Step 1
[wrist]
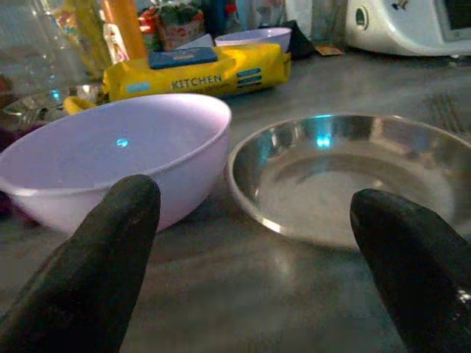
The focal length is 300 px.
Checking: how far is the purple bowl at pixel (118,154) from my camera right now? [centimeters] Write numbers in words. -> twenty-two centimetres
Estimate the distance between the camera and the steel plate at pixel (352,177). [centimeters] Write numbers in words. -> twenty centimetres
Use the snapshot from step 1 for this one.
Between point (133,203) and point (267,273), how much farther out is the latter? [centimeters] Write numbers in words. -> seven centimetres
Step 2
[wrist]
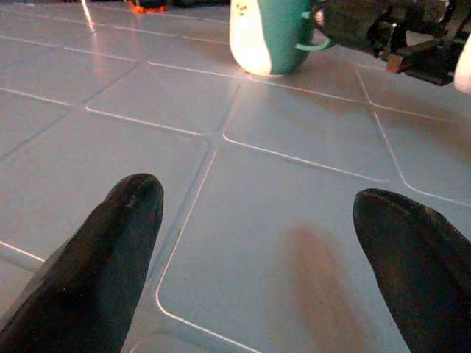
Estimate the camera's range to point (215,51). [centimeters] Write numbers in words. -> thirty-three centimetres
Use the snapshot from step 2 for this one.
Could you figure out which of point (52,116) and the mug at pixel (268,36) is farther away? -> the mug at pixel (268,36)
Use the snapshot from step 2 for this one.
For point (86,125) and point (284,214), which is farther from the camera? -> point (86,125)
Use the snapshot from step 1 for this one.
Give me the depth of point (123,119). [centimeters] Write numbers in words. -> twenty-three centimetres
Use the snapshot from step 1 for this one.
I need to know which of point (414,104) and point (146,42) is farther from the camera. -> point (146,42)
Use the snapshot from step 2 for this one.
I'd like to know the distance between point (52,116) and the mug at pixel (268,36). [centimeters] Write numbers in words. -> seventeen centimetres
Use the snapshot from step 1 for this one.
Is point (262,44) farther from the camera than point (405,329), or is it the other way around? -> point (262,44)
